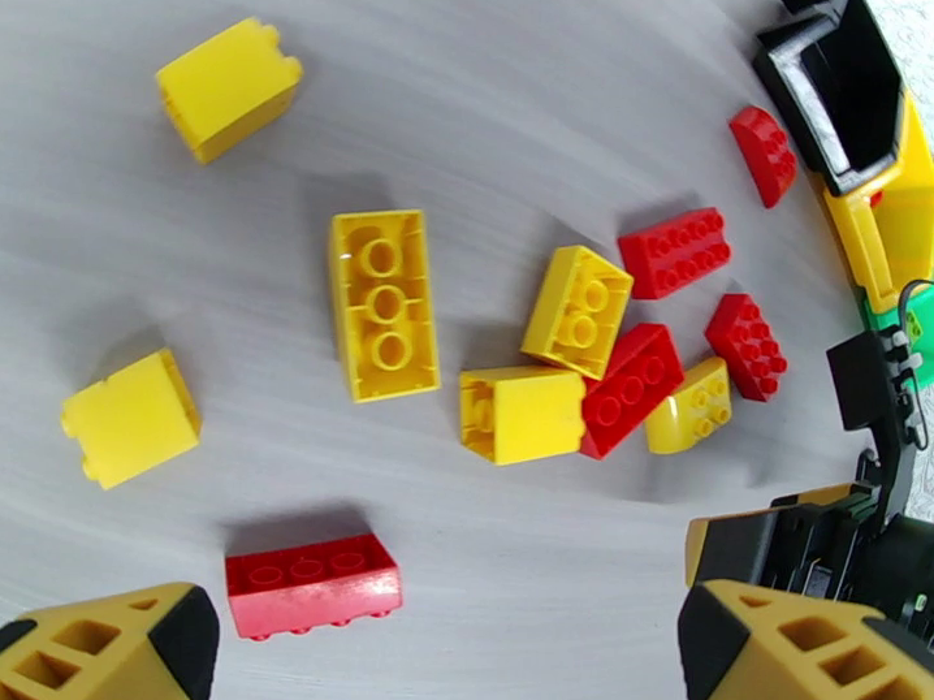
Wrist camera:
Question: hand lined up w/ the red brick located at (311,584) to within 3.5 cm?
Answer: No.

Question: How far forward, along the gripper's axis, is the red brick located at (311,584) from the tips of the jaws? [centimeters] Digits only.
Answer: 6.4

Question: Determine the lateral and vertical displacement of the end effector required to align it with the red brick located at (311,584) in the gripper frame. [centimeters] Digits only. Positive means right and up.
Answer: -4.3, -6.4

